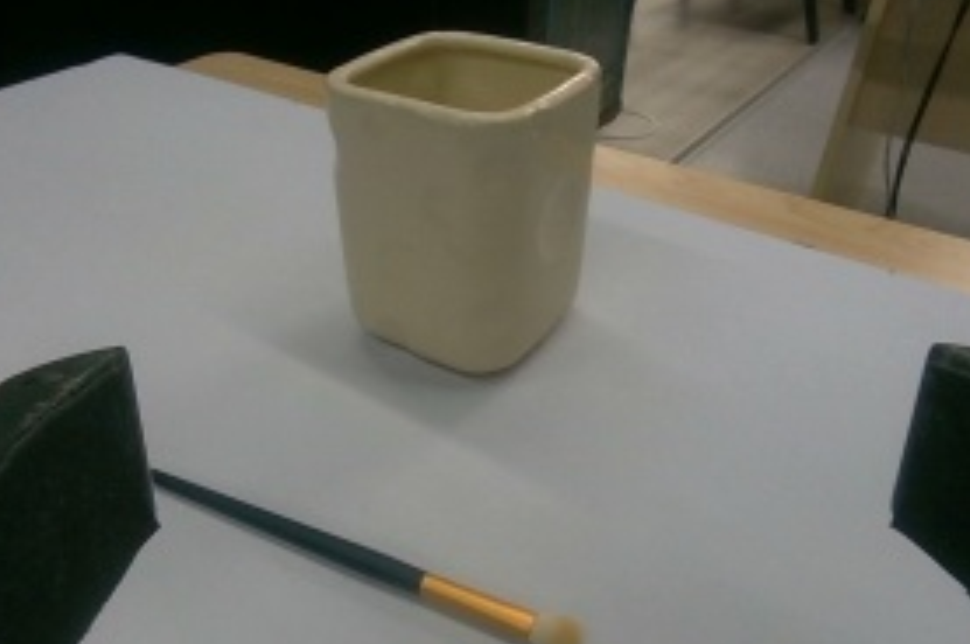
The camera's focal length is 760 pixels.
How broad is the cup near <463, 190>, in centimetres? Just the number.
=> 9.5
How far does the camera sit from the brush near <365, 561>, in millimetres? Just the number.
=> 235
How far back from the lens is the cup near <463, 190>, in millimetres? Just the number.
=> 251
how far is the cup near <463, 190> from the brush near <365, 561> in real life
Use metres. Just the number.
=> 0.124
